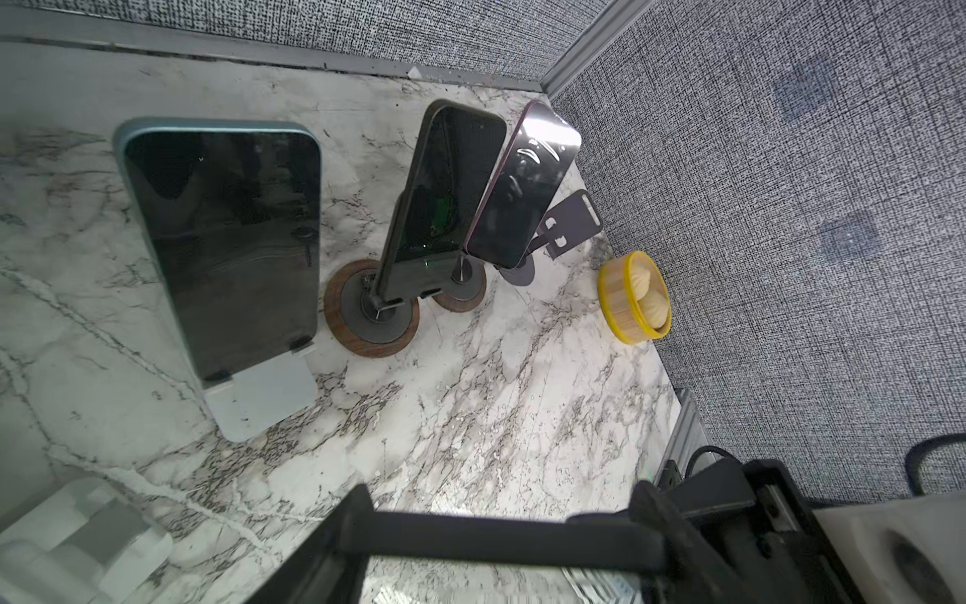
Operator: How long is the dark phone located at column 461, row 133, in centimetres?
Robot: I'd put the dark phone located at column 461, row 133 at 14.6 centimetres.
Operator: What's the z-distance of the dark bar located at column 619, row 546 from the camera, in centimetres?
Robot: 6.7 centimetres or so.
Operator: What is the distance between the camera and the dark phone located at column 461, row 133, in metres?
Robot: Estimated at 0.213 metres.
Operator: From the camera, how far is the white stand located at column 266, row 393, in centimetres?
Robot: About 25.7 centimetres from the camera.
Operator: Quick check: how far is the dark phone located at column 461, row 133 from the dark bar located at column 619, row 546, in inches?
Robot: Looks like 8.4 inches.
